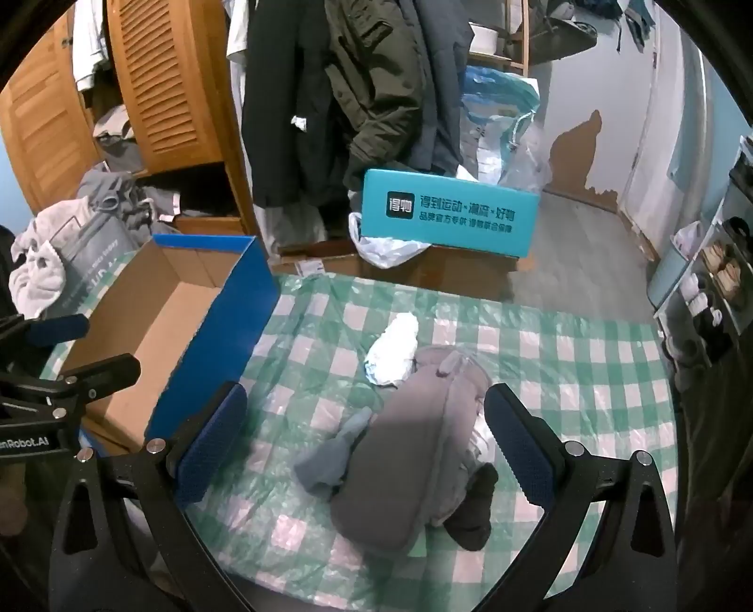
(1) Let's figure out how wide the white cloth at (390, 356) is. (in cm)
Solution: 4.9 centimeters
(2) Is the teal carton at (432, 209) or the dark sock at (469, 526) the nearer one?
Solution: The dark sock
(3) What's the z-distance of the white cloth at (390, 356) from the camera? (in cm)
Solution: 31.6 centimeters
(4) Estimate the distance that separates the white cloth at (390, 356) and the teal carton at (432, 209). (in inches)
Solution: 12.8 inches
